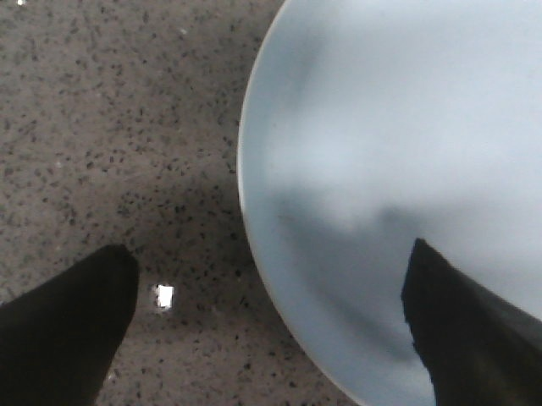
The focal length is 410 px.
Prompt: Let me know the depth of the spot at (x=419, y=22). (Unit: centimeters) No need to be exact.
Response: Roughly 15 cm from the viewpoint.

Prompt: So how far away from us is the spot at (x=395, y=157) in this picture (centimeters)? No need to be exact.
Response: The camera is 15 cm from the spot at (x=395, y=157).

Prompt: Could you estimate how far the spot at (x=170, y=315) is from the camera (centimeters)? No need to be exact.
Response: The depth is 15 cm.

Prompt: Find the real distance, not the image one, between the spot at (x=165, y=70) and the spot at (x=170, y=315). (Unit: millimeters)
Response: Estimated: 89 mm.

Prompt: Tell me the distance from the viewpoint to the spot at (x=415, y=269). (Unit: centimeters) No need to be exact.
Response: Close to 10 cm.

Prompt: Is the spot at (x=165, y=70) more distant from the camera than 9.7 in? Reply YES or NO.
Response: NO

